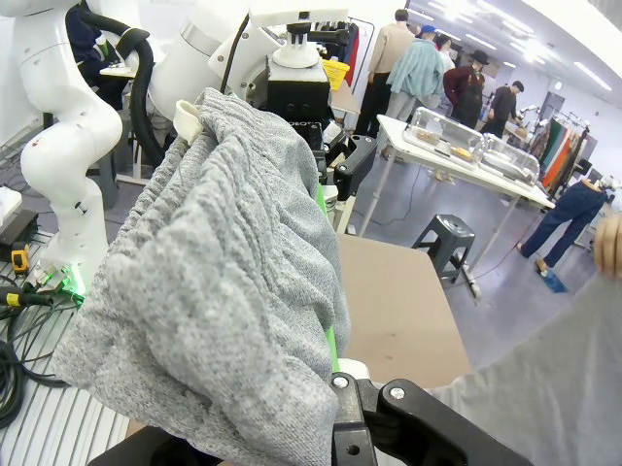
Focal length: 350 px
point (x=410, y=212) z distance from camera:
3.13 metres.
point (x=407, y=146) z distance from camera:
1.77 metres.
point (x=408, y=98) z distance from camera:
3.45 metres.
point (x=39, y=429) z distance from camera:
0.42 metres.
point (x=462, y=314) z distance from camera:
2.14 metres.
